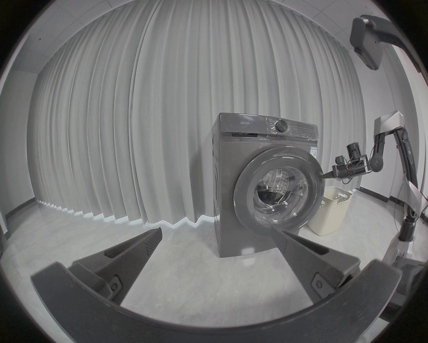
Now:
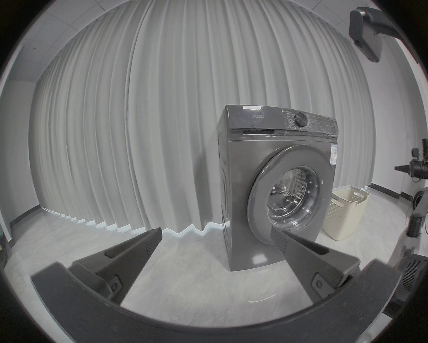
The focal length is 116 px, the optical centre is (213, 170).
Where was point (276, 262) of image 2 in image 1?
[262, 251]
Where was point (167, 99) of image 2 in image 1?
[168, 101]
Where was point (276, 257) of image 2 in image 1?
[262, 247]
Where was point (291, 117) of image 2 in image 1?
[273, 124]
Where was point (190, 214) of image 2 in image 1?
[184, 207]
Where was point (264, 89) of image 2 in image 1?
[257, 96]
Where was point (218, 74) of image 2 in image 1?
[216, 80]
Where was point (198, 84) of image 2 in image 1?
[197, 88]
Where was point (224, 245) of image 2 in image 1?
[215, 236]
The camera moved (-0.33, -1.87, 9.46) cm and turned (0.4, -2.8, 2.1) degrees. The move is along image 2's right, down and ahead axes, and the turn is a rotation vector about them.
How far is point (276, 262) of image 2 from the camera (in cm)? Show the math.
In image 1: (262, 251)
Lens distortion: too large to triangulate
Depth by eye ≈ 54.5 cm
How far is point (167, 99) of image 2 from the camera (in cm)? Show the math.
In image 1: (168, 101)
Lens distortion: too large to triangulate
Depth by eye ≈ 68.1 cm
